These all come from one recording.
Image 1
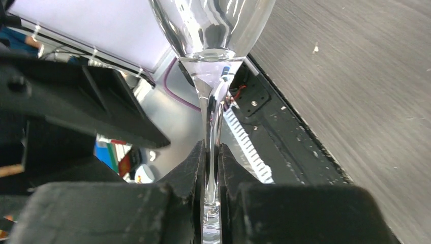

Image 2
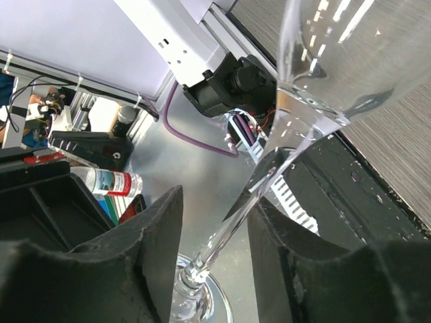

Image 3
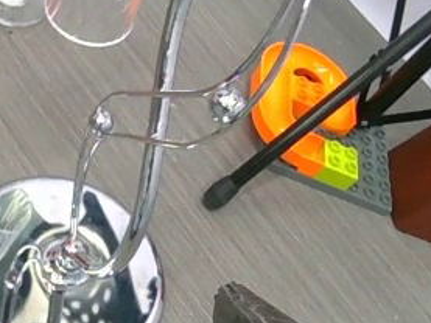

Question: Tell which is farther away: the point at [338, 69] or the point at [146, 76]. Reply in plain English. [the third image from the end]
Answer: Of the point at [338, 69] and the point at [146, 76], the one with the larger depth is the point at [146, 76].

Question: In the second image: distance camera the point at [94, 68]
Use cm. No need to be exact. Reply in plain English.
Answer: The distance between the camera and the point at [94, 68] comes out to 66 cm.

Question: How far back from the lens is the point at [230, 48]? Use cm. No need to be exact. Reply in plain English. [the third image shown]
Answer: The distance between the camera and the point at [230, 48] comes out to 68 cm.

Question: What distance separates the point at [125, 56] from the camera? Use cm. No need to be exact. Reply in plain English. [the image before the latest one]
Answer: The depth of the point at [125, 56] is 67 cm.

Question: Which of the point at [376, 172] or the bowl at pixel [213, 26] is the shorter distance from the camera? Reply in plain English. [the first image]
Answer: Of the point at [376, 172] and the bowl at pixel [213, 26], the camera is closer to the bowl at pixel [213, 26].

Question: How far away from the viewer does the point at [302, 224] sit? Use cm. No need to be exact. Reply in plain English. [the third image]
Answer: The estimated depth of the point at [302, 224] from the camera is 58 cm.

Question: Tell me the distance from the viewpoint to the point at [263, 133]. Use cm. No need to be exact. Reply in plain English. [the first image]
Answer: The depth of the point at [263, 133] is 45 cm.

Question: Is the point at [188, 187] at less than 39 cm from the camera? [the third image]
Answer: No.

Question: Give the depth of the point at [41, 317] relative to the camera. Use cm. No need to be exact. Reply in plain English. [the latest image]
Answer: From where the picture was taken, the point at [41, 317] is about 39 cm away.

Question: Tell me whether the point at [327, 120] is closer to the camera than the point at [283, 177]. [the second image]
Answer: Yes.

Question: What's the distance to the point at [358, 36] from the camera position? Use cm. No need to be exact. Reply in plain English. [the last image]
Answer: The scene depth at the point at [358, 36] is 79 cm.

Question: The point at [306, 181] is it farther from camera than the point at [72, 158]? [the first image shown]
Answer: Yes.

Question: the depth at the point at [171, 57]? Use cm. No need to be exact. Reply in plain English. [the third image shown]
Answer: From the lens, the point at [171, 57] is about 31 cm away.

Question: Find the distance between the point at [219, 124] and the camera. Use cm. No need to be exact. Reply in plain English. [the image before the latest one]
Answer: The estimated depth of the point at [219, 124] from the camera is 59 cm.

